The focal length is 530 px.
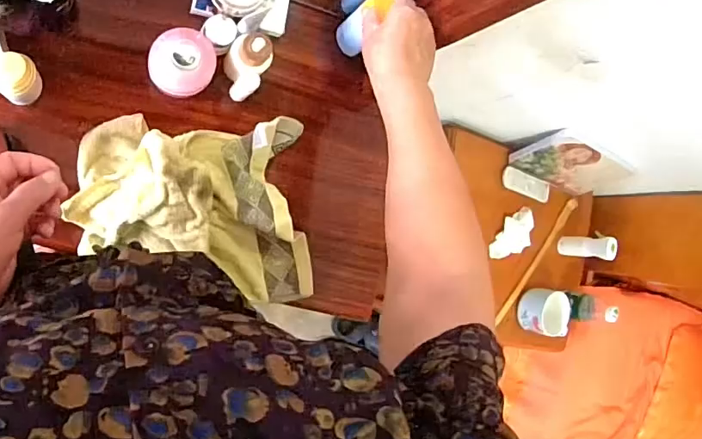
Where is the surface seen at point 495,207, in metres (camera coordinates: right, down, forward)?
(0.316, -0.022, 1.114)

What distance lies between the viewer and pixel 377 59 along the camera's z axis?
0.505m

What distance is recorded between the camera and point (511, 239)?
1.136 meters

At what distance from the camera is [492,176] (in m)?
1.108

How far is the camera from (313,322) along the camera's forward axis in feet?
4.824

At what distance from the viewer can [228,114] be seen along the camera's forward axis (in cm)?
65.6

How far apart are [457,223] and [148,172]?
1.076 ft

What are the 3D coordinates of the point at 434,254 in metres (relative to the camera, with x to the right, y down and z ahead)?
(0.067, 0.027, 0.415)

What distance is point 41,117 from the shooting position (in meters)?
0.534

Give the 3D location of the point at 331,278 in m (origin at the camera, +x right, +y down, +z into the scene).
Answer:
(-0.025, 0.075, 0.684)

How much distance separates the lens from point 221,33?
57.9cm

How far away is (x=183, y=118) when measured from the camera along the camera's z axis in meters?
0.628

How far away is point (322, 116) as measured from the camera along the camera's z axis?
0.689 meters
